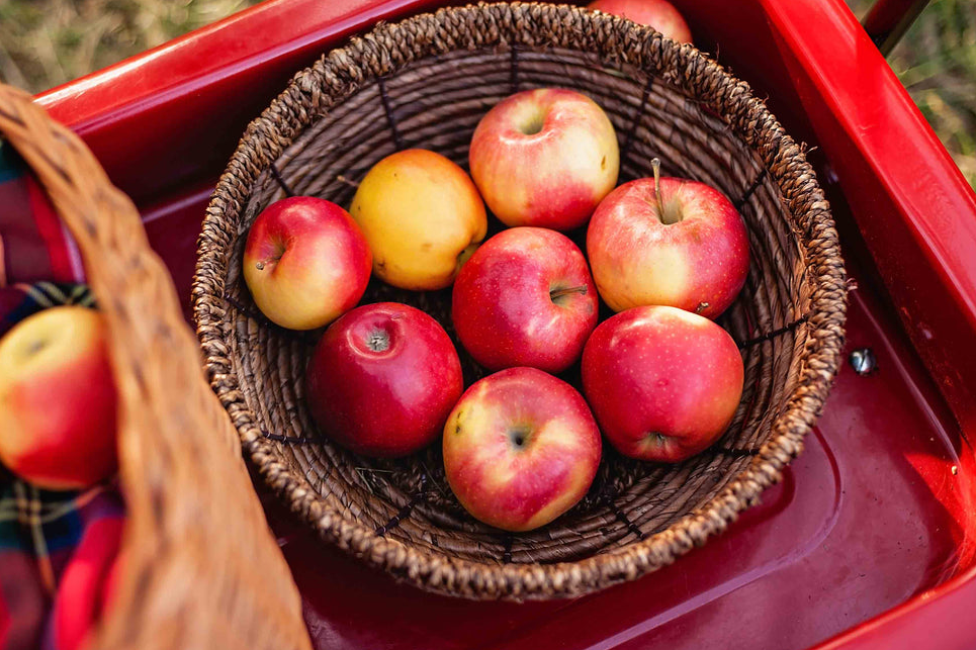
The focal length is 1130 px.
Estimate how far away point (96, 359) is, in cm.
43.2
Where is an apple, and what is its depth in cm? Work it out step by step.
Location: (53, 398)
Endpoints: (49, 308), (58, 488)
Size in pixels = √((58 − 49)² + (488 − 308)²) = 180 px
Physical size ≈ 6.9 cm
Depth = focal length × physical size / size in pixels = 1130 × 6.9 / 180 = 43.3 cm
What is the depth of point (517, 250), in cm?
60.2
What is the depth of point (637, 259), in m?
0.591
